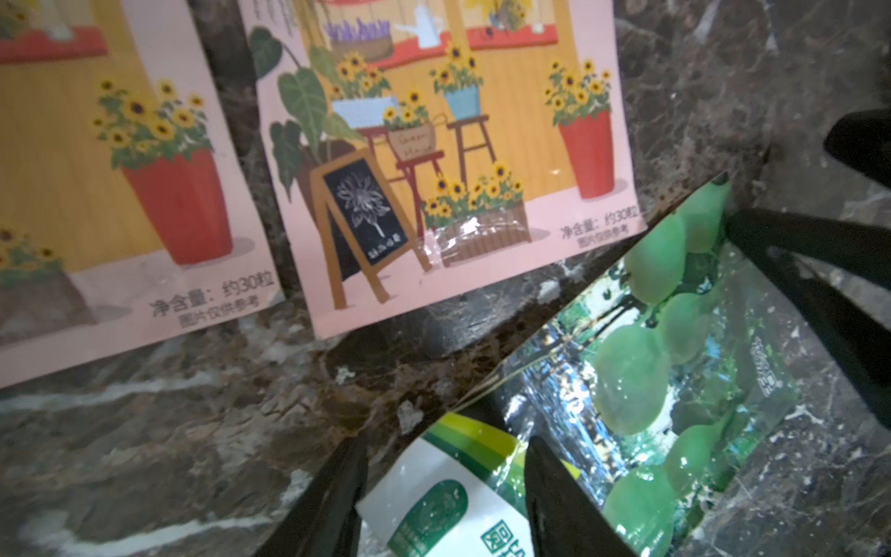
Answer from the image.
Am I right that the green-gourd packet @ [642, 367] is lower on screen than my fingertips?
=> nope
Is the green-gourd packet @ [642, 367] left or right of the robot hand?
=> right
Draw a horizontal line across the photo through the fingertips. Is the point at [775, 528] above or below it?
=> below
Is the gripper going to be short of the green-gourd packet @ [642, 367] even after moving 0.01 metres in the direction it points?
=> yep
